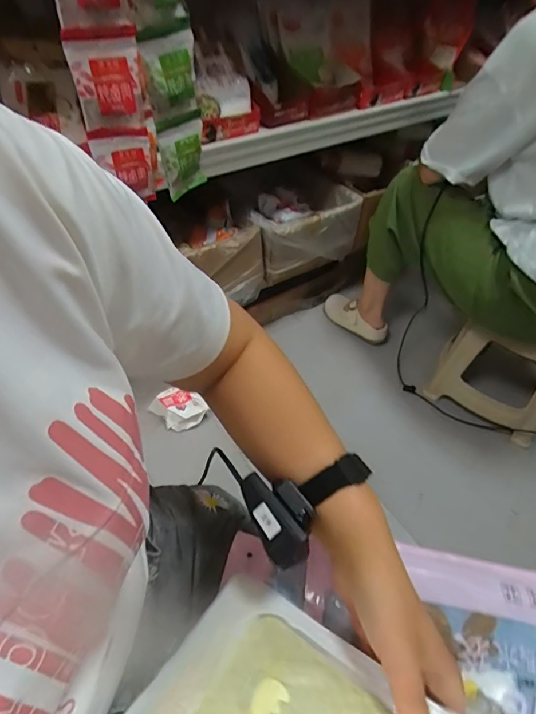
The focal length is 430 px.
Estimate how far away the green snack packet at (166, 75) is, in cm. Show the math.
Edges: (163, 36), (178, 105)
Physical span ≈ 10.4 cm
Span in pixels = √((178 - 163)² + (105 - 36)²) = 71 px
Depth = focal length × physical span / span in pixels = 430 × 10.4 / 71 = 63.0 cm
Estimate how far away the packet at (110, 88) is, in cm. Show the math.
Edges: (82, 32), (104, 128)
Physical span ≈ 13.4 cm
Span in pixels = √((104 - 82)² + (128 - 32)²) = 98 px
Depth = focal length × physical span / span in pixels = 430 × 13.4 / 98 = 58.8 cm
